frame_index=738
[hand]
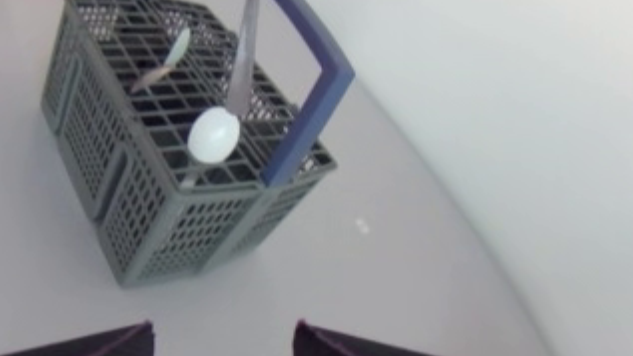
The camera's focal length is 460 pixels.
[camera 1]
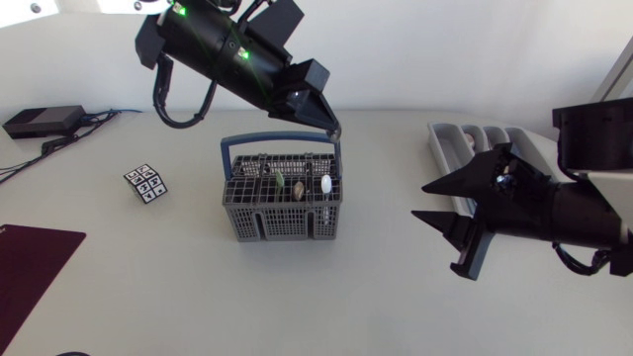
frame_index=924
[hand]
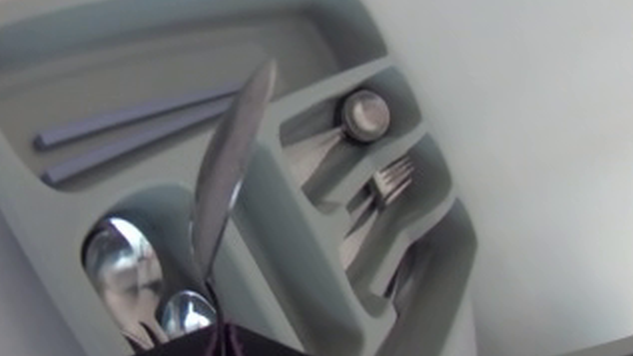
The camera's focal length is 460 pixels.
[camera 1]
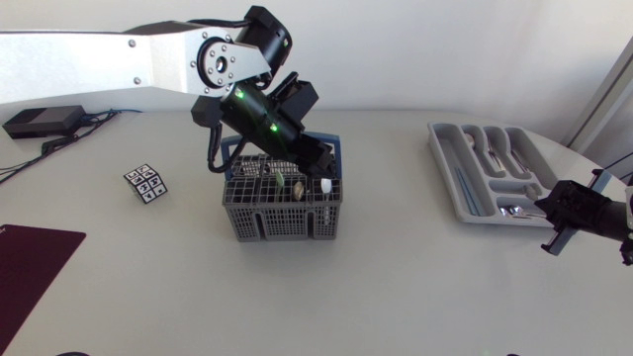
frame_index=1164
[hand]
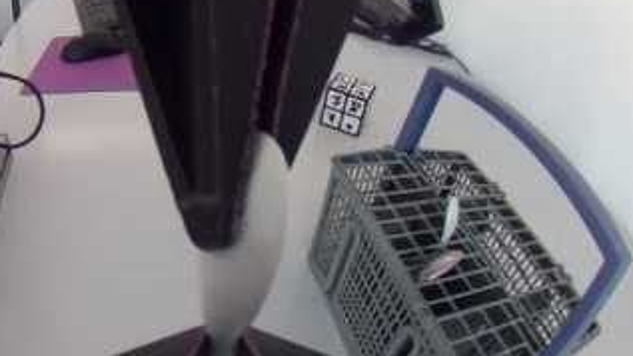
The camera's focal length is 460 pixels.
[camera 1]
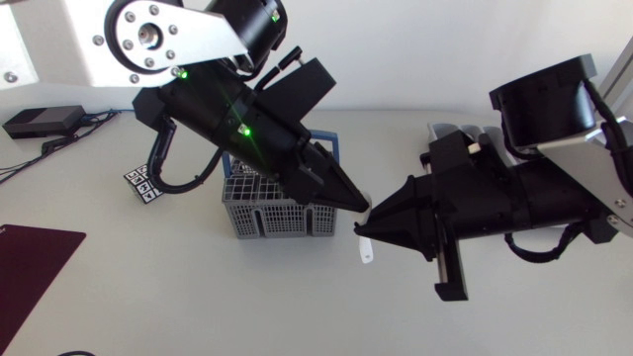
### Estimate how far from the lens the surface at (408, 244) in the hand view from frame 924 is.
357 millimetres

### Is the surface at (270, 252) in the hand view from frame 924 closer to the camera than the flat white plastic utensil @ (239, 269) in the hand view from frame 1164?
no

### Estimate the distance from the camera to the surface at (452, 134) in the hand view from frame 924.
631 millimetres

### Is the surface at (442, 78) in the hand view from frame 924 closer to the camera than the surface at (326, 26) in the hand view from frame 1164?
no

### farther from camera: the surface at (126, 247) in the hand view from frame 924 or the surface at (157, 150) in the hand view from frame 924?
the surface at (157, 150) in the hand view from frame 924

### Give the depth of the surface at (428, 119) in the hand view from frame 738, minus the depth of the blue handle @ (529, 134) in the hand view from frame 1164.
503 millimetres

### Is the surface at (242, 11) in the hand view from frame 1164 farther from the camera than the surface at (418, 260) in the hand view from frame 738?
no

